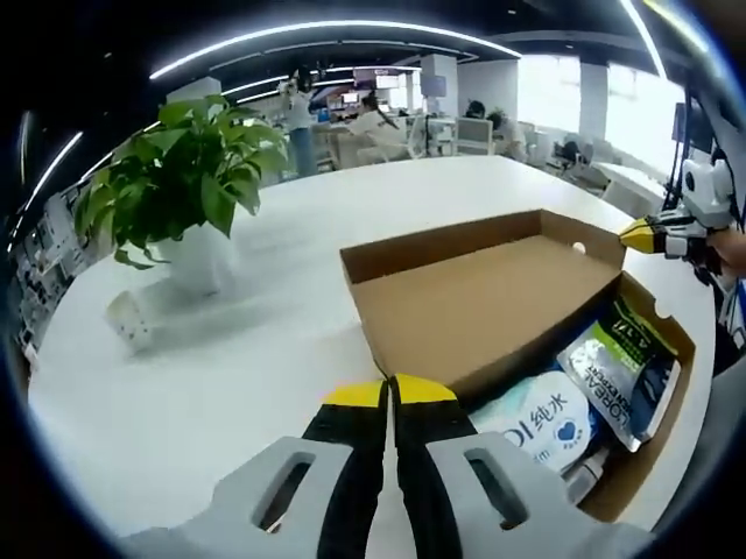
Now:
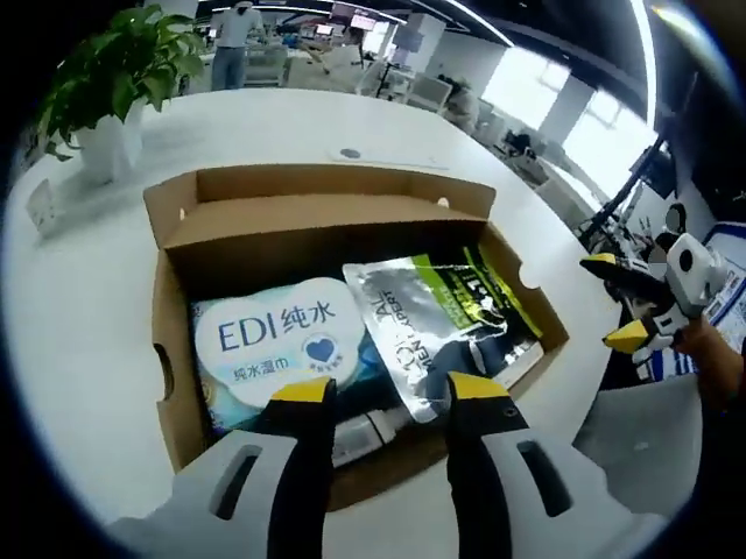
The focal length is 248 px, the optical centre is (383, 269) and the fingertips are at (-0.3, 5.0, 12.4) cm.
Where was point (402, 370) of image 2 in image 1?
[616, 421]
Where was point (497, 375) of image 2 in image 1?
[661, 398]
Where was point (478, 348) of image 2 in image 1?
[648, 383]
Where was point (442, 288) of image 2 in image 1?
[615, 345]
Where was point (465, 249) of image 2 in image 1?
[615, 303]
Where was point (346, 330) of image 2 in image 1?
[577, 408]
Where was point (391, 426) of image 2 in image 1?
[599, 465]
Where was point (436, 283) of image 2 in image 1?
[611, 344]
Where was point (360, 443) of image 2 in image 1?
[583, 487]
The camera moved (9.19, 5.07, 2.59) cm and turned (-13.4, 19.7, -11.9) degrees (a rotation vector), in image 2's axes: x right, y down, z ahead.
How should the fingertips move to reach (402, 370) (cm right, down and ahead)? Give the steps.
In image 1: (616, 421)
Lens distortion: too large to triangulate
Estimated depth: about 13.8 cm
Right of the camera: about 1.1 cm
Down from the camera: about 5.9 cm
Offset = (right, down, depth) - fingertips = (1.1, 5.9, 13.8) - (-0.3, 5.0, 12.4) = (1.4, 0.9, 1.4) cm
Would the fingertips close on that exact spot? maybe
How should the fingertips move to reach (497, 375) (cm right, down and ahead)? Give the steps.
In image 1: (661, 398)
Lens distortion: too large to triangulate
Estimated depth: about 16.0 cm
Right of the camera: about 8.5 cm
Down from the camera: about 8.0 cm
Offset = (right, down, depth) - fingertips = (8.5, 8.0, 16.0) - (-0.3, 5.0, 12.4) = (8.8, 3.0, 3.6) cm
Would the fingertips close on that exact spot? no
